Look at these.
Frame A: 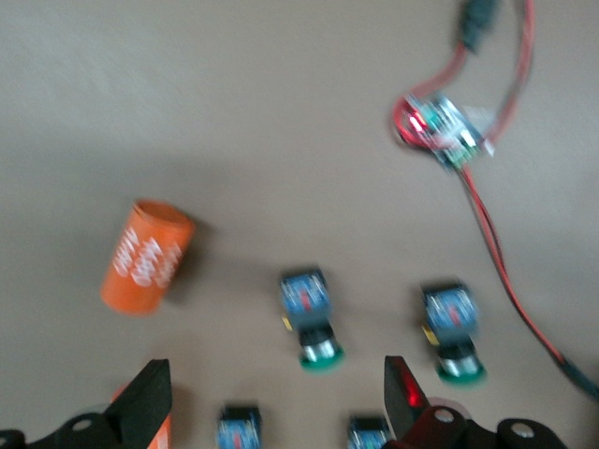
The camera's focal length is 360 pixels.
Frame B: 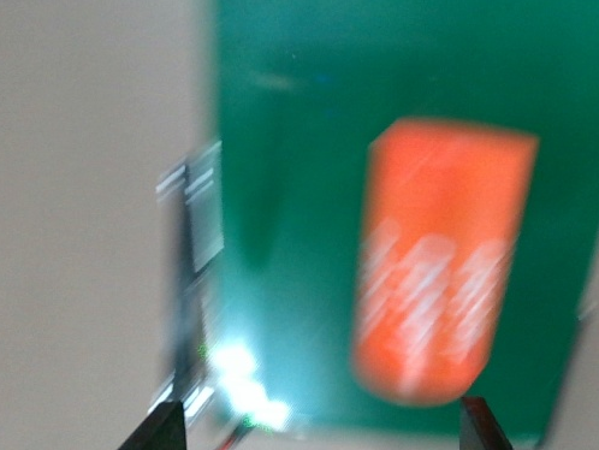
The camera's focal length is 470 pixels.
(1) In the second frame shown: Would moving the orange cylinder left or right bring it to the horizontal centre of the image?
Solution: left
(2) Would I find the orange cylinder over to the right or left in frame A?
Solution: left
